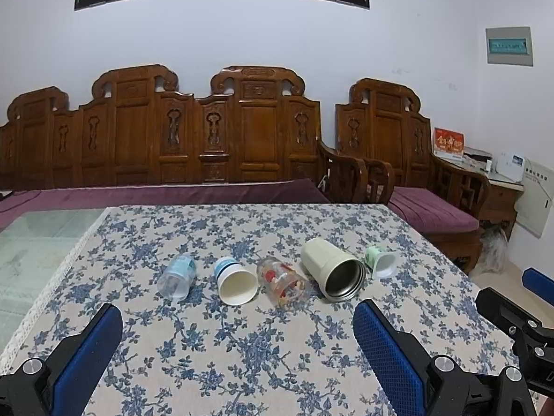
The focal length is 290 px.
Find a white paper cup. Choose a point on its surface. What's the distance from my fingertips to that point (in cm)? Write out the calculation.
Where the fingertips would meet: pixel (238, 298), depth ≈ 13.1 cm
White paper cup: pixel (235, 288), depth ≈ 50.0 cm
Forward = object depth - fingertip depth = 50.0 - 13.1 = 36.9 cm
Right of the fingertips ≈ -0.5 cm
Down from the fingertips ≈ 8.0 cm
Distance = sqrt(forward^2 + right^2 + down^2) = sqrt(36.9^2 + (-0.5)^2 + 8.0^2) = 37.8 cm
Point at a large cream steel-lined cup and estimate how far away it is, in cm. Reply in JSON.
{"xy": [333, 269], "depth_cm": 47.4}
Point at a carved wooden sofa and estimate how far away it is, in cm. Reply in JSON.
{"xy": [164, 148], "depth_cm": 151.8}
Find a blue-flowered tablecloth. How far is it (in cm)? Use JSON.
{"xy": [239, 374], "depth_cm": 36.5}
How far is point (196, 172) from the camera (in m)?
1.546
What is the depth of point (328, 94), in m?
1.515
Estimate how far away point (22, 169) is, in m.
1.483
